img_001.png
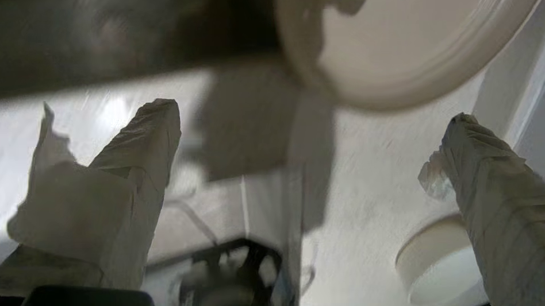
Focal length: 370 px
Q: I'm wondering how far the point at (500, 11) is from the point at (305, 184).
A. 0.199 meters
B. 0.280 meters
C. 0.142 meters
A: A
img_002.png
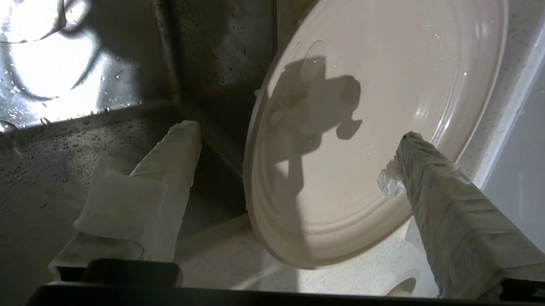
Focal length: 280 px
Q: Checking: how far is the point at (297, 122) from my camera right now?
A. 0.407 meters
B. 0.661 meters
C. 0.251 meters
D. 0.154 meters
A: D
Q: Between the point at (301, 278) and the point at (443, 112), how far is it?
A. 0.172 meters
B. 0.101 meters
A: A
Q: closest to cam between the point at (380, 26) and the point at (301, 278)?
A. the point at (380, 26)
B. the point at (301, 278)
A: A
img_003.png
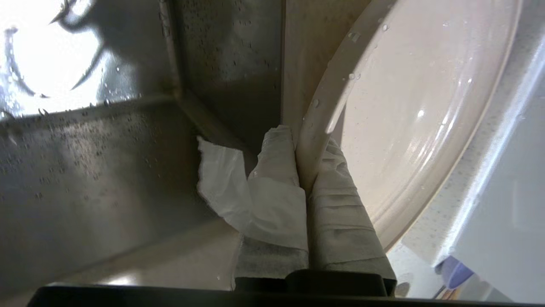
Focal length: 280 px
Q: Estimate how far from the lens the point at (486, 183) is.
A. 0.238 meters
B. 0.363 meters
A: A
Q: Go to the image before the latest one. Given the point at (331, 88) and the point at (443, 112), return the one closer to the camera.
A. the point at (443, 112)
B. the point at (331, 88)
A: B
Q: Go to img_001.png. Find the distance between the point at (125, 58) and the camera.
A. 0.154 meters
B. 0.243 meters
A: B
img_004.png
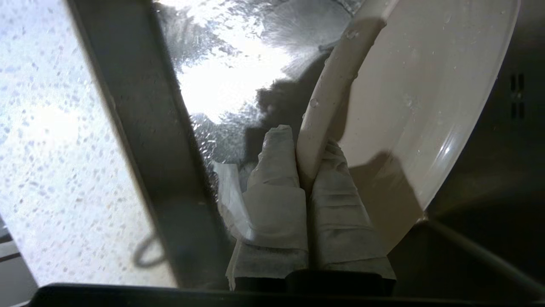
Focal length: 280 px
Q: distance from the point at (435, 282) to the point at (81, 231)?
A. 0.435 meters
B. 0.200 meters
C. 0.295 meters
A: A
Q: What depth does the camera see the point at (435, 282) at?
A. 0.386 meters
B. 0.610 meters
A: A
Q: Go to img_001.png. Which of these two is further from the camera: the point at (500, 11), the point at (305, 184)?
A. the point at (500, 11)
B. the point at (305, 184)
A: B
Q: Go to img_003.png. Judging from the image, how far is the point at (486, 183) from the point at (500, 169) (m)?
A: 0.017 meters
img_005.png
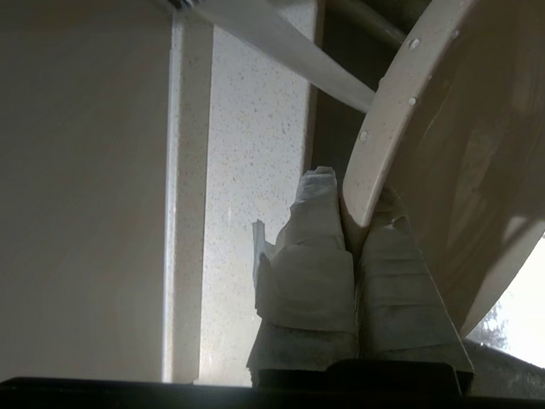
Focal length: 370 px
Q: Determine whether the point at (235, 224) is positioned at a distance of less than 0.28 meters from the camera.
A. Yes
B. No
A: B
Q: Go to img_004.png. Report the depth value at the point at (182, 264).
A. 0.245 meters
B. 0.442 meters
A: A
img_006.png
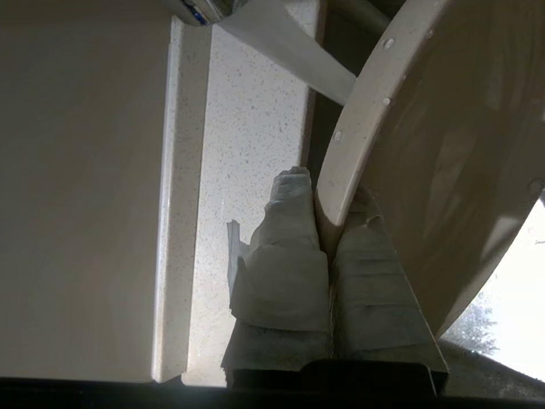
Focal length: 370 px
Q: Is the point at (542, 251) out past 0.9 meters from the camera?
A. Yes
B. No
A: B
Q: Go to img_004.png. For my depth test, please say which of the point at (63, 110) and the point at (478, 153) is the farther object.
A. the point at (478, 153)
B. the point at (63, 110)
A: A
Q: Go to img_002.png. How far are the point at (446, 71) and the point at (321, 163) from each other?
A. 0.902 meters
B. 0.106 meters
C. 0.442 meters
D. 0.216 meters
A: B
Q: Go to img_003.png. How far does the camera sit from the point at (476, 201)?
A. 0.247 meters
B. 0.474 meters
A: A
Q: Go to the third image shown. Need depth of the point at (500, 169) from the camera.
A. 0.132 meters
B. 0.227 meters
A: B
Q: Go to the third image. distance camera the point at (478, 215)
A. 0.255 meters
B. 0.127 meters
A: A
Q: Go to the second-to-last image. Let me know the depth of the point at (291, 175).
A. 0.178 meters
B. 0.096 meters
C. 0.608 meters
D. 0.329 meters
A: D
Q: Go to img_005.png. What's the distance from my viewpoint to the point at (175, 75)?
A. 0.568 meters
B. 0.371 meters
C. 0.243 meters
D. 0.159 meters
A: B
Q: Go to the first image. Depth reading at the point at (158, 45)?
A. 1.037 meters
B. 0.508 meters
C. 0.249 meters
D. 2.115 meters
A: C
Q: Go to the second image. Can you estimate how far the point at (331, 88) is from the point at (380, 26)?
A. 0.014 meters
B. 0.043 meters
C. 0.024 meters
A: B
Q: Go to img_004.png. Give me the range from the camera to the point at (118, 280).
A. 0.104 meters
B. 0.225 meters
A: B
